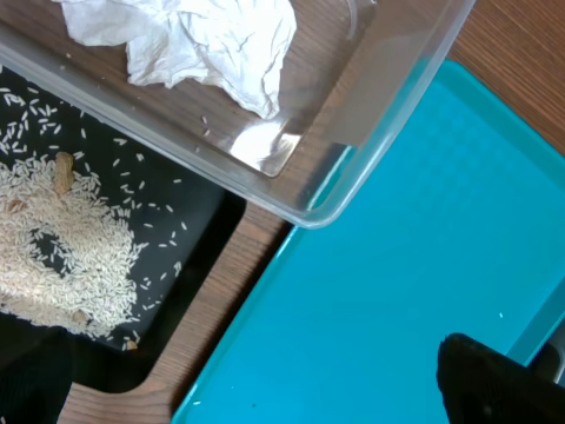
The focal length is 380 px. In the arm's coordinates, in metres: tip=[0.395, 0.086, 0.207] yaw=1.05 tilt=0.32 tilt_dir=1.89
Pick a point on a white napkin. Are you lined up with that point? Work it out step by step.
White napkin: pixel (215, 41)
Spot straight below the gripper: (197, 199)
Offset right in the picture ≈ 0.014 m
Offset up in the picture ≈ 0.113 m
Picture right, in the arm's axes = (cos(yaw), sin(yaw)) = (cos(1.05), sin(1.05)) = (0.498, 0.867)
Picture up, in the arm's axes = (-sin(yaw), cos(yaw)) = (-0.867, 0.498)
Move = offset right * picture right + offset up * picture up = 0.014 * (0.498, 0.867) + 0.113 * (-0.867, 0.498) = (-0.091, 0.068) m
Goal = tip + move = (0.395, 0.086) + (-0.091, 0.068) = (0.304, 0.154) m
Length of the move = sqrt((-0.091)^2 + 0.068^2) = 0.114 m
Lined up (within 0.02 m)? 0.114 >= 0.02, so no
